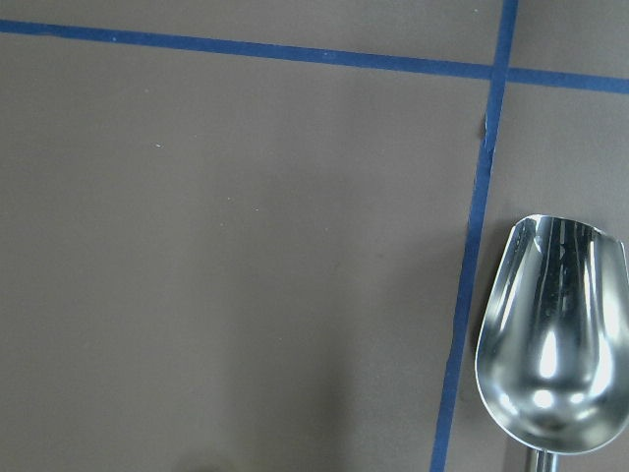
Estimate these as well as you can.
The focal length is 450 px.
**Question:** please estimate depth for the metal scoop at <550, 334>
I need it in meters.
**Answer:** 0.301 m

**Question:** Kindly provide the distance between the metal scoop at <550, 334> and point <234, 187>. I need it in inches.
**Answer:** 9.6 in

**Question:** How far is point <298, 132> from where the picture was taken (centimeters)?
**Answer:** 33.3 cm

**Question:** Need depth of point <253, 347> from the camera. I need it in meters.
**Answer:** 0.343 m

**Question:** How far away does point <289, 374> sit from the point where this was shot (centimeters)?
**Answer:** 34.0 cm

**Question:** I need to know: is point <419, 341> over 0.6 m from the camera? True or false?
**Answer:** false

